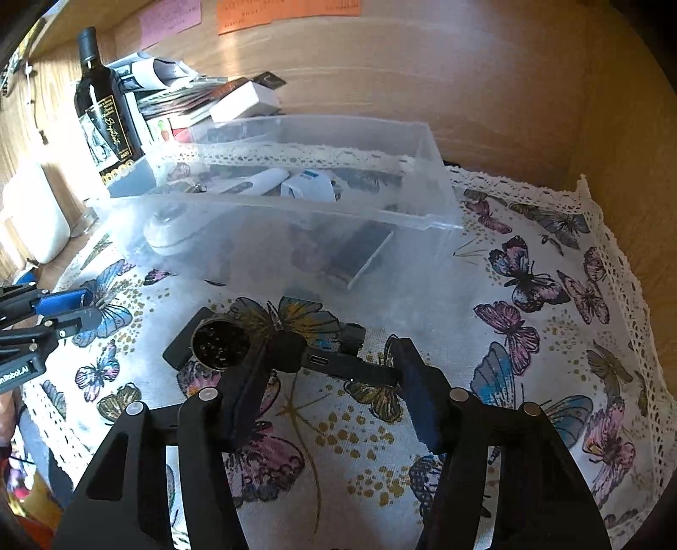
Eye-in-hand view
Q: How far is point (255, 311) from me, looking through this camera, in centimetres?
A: approximately 15.3 centimetres
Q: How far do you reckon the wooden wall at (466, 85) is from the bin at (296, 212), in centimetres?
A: approximately 31.0 centimetres
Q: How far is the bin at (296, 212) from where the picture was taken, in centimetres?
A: approximately 10.5 centimetres
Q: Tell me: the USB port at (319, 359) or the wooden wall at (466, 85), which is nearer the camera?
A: the USB port
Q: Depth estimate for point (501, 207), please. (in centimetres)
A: approximately 22.8 centimetres
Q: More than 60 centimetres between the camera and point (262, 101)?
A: nope
